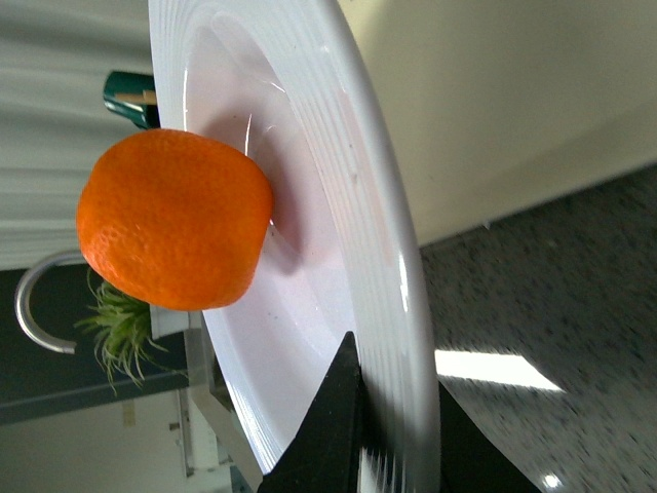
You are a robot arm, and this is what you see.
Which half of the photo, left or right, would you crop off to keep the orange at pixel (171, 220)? Right
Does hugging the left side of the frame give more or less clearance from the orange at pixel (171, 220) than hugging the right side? Less
